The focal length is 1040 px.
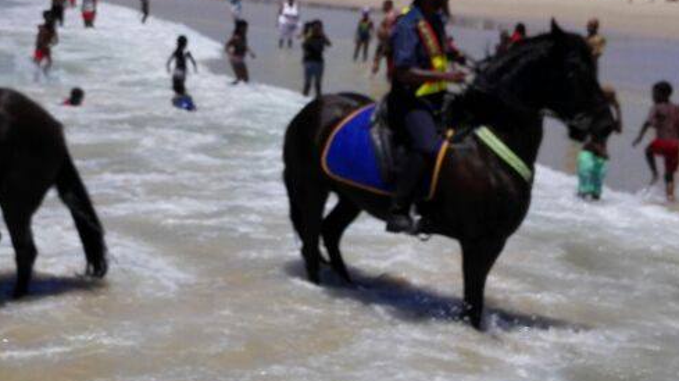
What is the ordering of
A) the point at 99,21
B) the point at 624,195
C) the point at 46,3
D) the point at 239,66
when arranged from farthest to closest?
the point at 46,3 > the point at 99,21 > the point at 239,66 > the point at 624,195

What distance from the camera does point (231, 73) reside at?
2384cm

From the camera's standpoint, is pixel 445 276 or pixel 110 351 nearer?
pixel 110 351

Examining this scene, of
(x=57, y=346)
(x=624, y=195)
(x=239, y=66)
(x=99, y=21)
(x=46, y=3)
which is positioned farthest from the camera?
(x=46, y=3)

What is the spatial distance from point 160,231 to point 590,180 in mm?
5360

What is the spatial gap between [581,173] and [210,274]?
18.4ft

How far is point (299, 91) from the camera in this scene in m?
21.6

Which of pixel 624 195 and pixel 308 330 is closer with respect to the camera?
pixel 308 330

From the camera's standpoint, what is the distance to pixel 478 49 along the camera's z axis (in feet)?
112

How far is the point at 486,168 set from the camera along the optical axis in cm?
736

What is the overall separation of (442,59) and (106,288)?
10.4ft

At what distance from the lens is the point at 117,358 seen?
670 centimetres

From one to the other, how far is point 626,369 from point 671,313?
1.55 m

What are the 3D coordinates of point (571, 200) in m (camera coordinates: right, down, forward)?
(2.70, 0.11, 12.72)

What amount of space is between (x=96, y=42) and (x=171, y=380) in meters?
25.6

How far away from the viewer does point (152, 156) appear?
13895 millimetres

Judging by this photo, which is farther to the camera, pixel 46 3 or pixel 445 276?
pixel 46 3

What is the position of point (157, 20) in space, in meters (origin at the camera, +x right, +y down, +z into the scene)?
(-7.45, -6.98, 41.92)

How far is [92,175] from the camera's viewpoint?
12.5m

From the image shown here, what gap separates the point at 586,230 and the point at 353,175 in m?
4.32

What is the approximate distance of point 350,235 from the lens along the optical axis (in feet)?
35.5

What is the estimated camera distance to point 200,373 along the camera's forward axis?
6.59 m

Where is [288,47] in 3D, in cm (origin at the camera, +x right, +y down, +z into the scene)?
(-153, -423, 3078)
